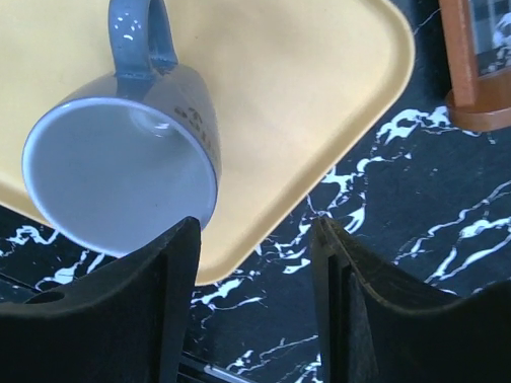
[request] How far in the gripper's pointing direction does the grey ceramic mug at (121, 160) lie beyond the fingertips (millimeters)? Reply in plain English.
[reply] In the pointing direction, the distance still to close between the jaws and the grey ceramic mug at (121, 160) is 29 millimeters.
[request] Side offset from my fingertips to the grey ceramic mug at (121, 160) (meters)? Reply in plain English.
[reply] The left/right displacement of the grey ceramic mug at (121, 160) relative to the tool tip is 0.056 meters left.
